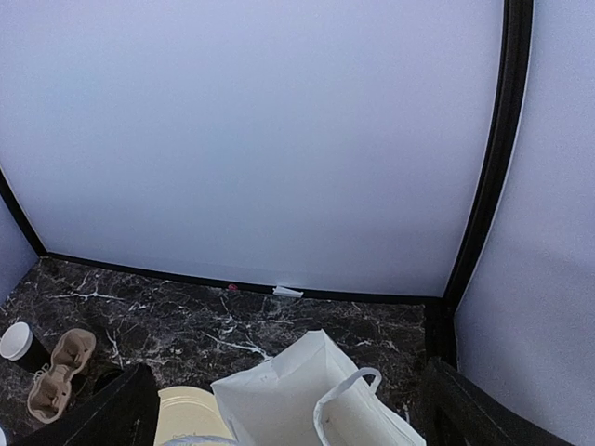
Q1. depth of the spot at [206, 48]
No need to be exact.
A1. Maybe 41 centimeters.

Q2. Which of the two, the spot at [461, 380] or the spot at [48, 354], is further from the camera?
A2. The spot at [48, 354] is farther.

Q3. Looking at this photo, what's the depth of the spot at [368, 103]? No need to be exact.
A3. Somewhere near 41 centimeters.

Q4. From where the camera is, is the spot at [412, 94] the more distant one compared to the spot at [128, 364]?
A4. Nope.

Q5. What distance is the spot at [199, 433] from the camera at? No need to be exact.
A5. Somewhere near 41 centimeters.

Q6. What's the distance between the spot at [368, 103] and the spot at [199, 433]? No need to be exact.
A6. It's about 56 centimeters.

Q7. Work out how far the spot at [412, 94] is from the spot at [128, 364]. No need to be exact.
A7. Roughly 67 centimeters in a straight line.

